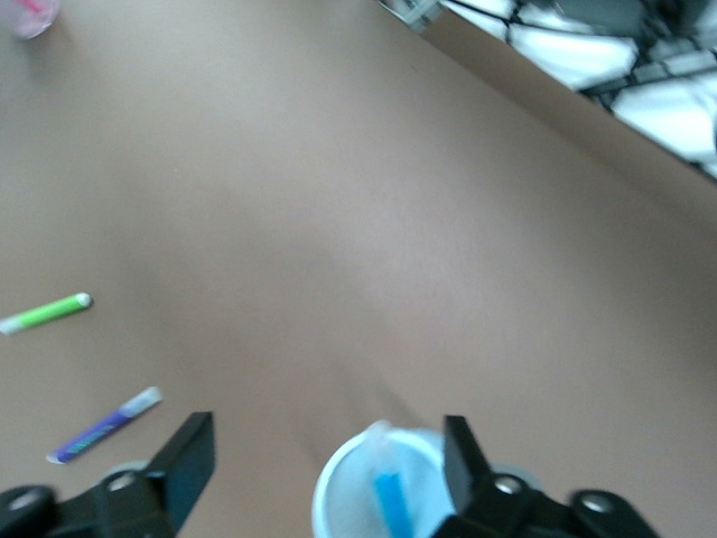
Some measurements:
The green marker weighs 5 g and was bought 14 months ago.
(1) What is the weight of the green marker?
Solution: The green marker weighs 5 g.
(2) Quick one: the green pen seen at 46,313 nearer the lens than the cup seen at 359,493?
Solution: no
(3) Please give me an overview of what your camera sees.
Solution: I see a plain brownish surface with a green marker and a blue-purple marker lying on the left. A light-coloured cup with a bright blue item in it sits near the bottom by my black gripper fingers, and part of another container with something pink shows at the top left. Beyond the surface's edge at the top right there are dark cables or bars against a bright background.
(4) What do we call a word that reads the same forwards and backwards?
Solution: A word that reads the same in both directions is called a palindrome.
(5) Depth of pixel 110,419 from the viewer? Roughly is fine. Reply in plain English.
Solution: Pixel 110,419 appears at a camera distance of 17 inches.
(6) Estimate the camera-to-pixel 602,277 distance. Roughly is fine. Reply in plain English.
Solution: From where the picture was taken, pixel 602,277 is about 13 inches away.
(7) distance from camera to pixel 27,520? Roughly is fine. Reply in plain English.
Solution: Seen from the camera, pixel 27,520 lies at a depth of 4 inches.
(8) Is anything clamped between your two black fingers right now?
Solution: No, nothing is clamped between them
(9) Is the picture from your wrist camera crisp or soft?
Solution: The picture is rather soft, with blurry edges on most objects.
